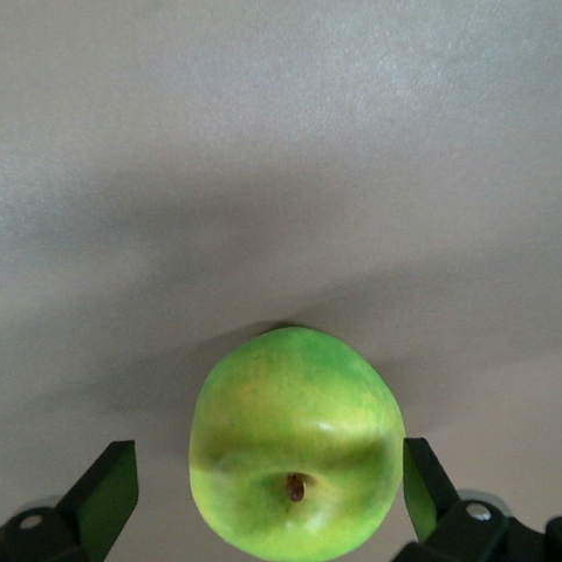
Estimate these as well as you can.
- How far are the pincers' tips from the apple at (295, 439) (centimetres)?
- 2.7 centimetres.
